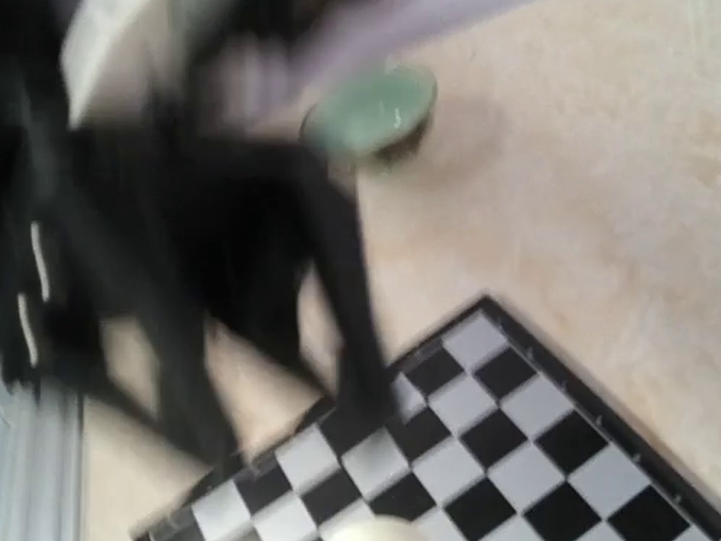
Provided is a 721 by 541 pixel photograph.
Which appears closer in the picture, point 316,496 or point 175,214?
point 175,214

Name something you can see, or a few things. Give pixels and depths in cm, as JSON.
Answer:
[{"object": "board", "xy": [530, 447], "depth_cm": 39.8}]

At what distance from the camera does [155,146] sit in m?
0.17

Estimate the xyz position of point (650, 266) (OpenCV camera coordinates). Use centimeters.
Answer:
(19.3, -0.3, 47.2)

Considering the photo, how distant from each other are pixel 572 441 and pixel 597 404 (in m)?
0.03

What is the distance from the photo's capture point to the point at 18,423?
0.58 meters

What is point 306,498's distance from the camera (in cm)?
42.5

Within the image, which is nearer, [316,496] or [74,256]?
[74,256]

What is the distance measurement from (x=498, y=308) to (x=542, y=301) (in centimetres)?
3.4

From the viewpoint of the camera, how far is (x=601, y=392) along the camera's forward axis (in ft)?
1.39

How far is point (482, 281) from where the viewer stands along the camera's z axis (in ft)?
1.69

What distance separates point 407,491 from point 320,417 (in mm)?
84

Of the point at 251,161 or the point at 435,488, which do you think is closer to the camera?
the point at 251,161

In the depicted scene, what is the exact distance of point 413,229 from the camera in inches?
22.64

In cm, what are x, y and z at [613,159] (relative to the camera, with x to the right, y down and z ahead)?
(19.5, -8.6, 55.1)

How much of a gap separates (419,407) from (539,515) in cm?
10.4

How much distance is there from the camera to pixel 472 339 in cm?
46.4

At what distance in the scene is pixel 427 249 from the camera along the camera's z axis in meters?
0.55
